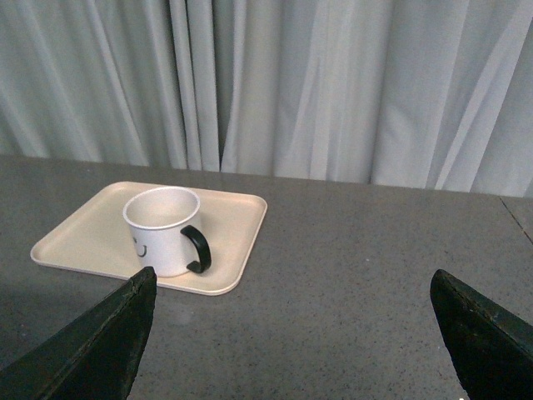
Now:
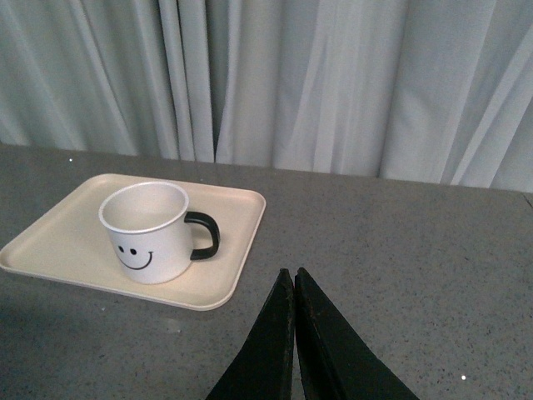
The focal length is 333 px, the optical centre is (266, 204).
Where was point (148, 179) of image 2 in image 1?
[162, 185]
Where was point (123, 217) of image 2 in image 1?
[144, 216]
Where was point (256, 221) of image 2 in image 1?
[258, 222]
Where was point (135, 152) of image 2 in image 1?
[147, 163]
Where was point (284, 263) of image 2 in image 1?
[283, 257]
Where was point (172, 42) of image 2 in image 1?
[184, 64]
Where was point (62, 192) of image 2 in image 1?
[83, 198]
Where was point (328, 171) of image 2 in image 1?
[323, 178]
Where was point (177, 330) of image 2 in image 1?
[191, 312]
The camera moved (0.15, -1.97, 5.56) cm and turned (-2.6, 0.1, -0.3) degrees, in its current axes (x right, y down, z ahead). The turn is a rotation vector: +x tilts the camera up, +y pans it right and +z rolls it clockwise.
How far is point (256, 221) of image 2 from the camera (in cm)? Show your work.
In image 1: (258, 222)
Lens distortion: small
With the camera's turn undone = (258, 222) rotated by (2.6, -0.1, 0.3) degrees = (257, 207)
Parallax in y = 207 - 221 = -14 px
Pixels from centre = 207 - 204 = 3 px
Depth = (focal length * move down - pixels from centre * move ahead) / parallax = (333 * (-1.97) - 3 * 5.56) / (-14) = (-656.01 - 16.68) / (-14) = -672.69 / (-14) = 48.0 cm
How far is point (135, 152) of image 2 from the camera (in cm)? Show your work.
In image 1: (147, 163)
Lens distortion: small
With the camera's turn undone = (147, 163) rotated by (2.6, -0.1, 0.3) degrees = (146, 147)
Parallax in x = 146 - 135 = 11 px
Pixels from centre = 146 - 266 = -120 px
Depth = (focal length * move right - pixels from centre * move ahead) / parallax = (333 * 0.15 - (-120) * 5.56) / 11 = (49.95 - (-667.2)) / 11 = 717.15 / 11 = 65.2 cm
